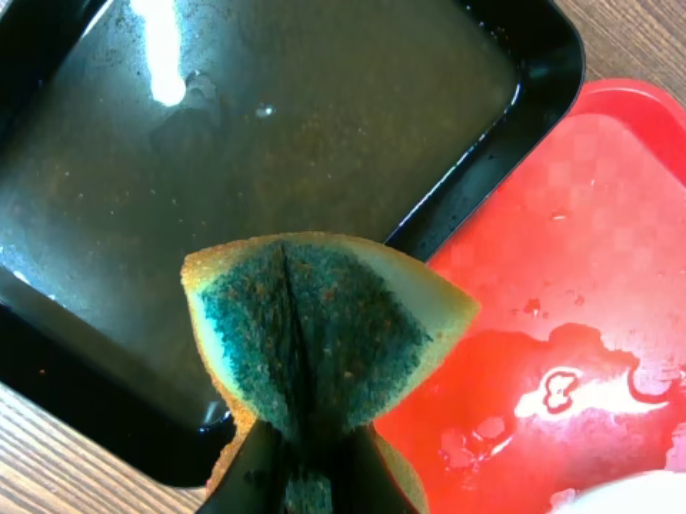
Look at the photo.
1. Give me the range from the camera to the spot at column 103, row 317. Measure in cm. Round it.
Its depth is about 23cm.
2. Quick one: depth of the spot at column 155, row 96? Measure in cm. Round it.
The depth is 21cm.
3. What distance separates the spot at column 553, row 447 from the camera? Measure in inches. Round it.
Depth: 11in.
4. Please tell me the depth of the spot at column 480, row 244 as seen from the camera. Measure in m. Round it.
The depth is 0.24m.
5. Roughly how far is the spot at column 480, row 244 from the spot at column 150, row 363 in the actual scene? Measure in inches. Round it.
I'd say 7in.
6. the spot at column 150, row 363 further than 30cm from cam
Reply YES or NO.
NO.
